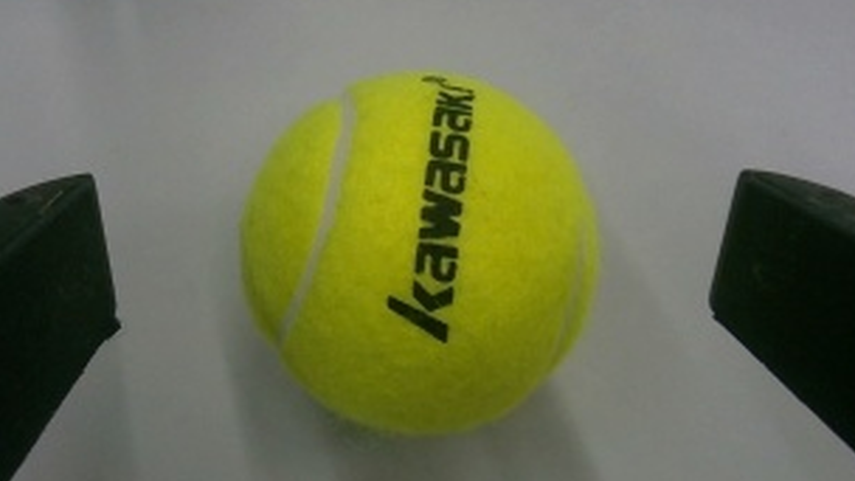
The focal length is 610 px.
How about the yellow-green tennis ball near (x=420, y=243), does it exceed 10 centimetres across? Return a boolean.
False
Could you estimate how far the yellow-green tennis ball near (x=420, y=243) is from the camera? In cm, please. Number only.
8.8
